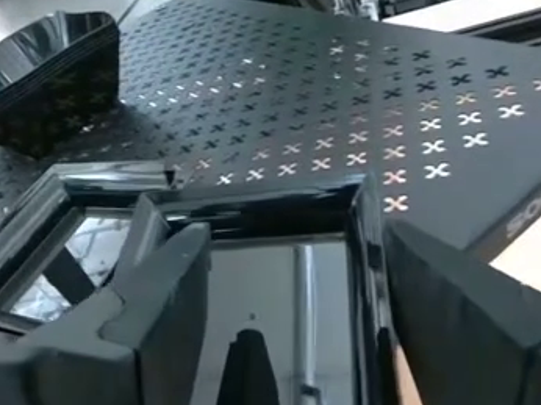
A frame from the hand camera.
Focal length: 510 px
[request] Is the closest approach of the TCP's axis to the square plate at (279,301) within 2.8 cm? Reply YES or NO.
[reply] YES.
